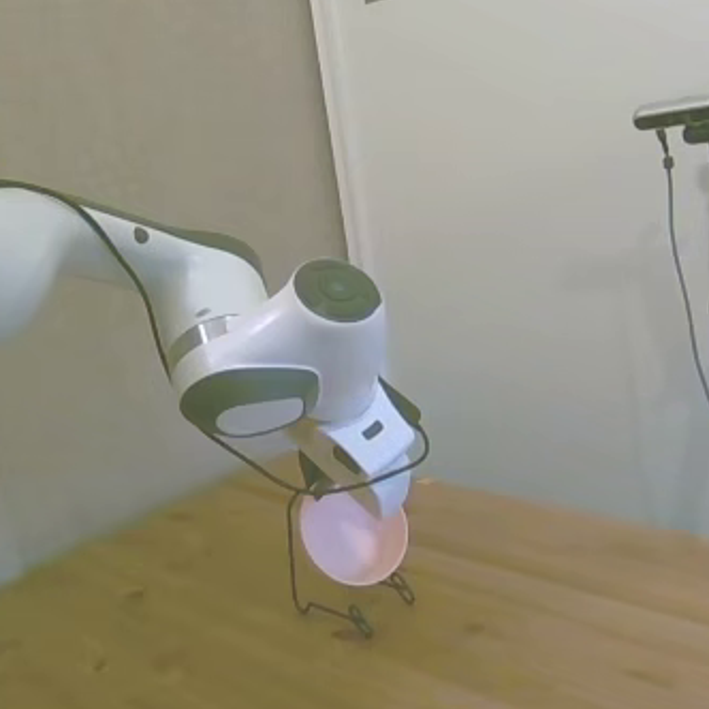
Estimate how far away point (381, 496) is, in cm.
76.7
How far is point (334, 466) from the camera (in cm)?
81.0
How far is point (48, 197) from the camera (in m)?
0.581
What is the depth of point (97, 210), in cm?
62.1
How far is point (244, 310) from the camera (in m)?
0.667
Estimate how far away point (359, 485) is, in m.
0.792
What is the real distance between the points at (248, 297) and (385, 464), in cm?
19.1
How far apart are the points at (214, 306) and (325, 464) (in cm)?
22.8
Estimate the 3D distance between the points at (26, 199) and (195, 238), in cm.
15.9
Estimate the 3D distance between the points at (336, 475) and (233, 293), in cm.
23.0
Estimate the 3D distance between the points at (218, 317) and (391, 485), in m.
0.230
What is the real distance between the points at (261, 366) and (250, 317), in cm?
3.9
